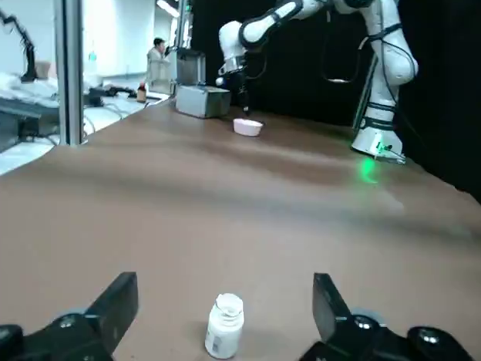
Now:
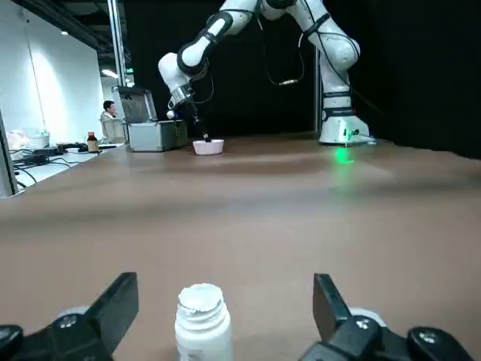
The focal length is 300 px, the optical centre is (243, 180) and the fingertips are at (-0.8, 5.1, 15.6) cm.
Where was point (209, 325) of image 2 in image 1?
[231, 324]
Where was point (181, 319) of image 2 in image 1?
[214, 315]
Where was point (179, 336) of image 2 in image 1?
[210, 324]
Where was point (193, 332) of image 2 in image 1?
[220, 325]
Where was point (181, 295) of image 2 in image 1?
[218, 298]
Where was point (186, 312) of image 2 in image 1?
[219, 311]
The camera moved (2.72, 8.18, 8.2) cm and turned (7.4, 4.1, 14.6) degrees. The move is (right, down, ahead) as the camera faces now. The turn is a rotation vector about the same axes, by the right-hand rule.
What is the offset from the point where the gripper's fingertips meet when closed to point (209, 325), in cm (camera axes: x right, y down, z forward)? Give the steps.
In image 1: (231, 324)
Lens distortion: small
Without the rotation = (231, 324) rotated by (-7.4, -4.1, -14.6) degrees = (253, 376)
Disparity in y = 376 - 325 = 51 px
Pixels from centre = 376 - 180 = 196 px
Depth = (focal length * move down - pixels from centre * move ahead) / disparity = (300 * 8.18 - 196 * 8.2) / 51 = (2454 - 1607.2) / 51 = 846.8 / 51 = 16.6 cm
Right of the camera = (x - centre x) * depth / focal length = (209 - 243) * 16.6 / 300 = -1.9 cm
Down from the camera = (y - centre y) * depth / focal length = (325 - 180) * 16.6 / 300 = 8.0 cm
From the fingertips = (right, down, depth) - fingertips = (-1.9, 8.0, 16.6) - (-0.8, 5.1, 15.6) = (-1.1, 2.9, 1.0) cm
Between the fingers? no
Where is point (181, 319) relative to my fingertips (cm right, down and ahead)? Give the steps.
In image 1: (214, 315)
Lens distortion: small
Without the rotation = (214, 315) rotated by (-7.4, -4.1, -14.6) degrees = (233, 371)
Disparity in x = 233 - 181 = 52 px
Pixels from centre = 233 - 243 = -10 px
Depth = (focal length * move right - pixels from centre * move ahead) / disparity = (300 * 2.72 - (-10) * 8.2) / 52 = (816 - (-82)) / 52 = 898 / 52 = 17.3 cm
Right of the camera = (x - centre x) * depth / focal length = (181 - 243) * 17.3 / 300 = -3.6 cm
Down from the camera = (y - centre y) * depth / focal length = (319 - 180) * 17.3 / 300 = 8.0 cm
From the fingertips = (right, down, depth) - fingertips = (-3.6, 8.0, 17.3) - (-0.8, 5.1, 15.6) = (-2.8, 2.9, 1.7) cm
Between the fingers? no
